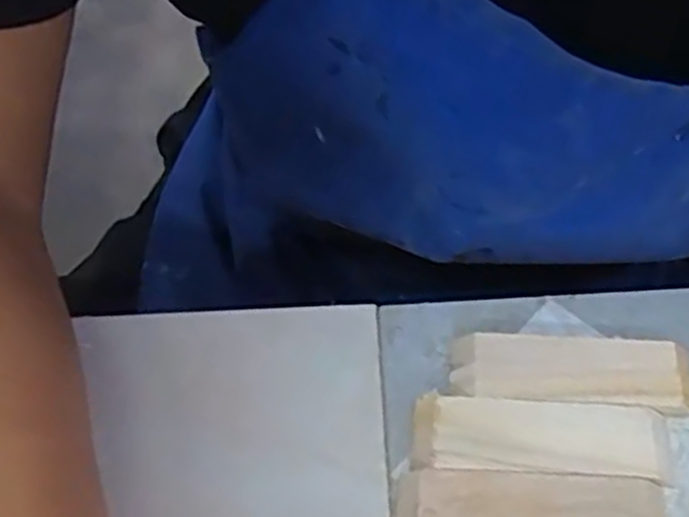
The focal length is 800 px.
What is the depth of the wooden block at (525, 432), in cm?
30.5
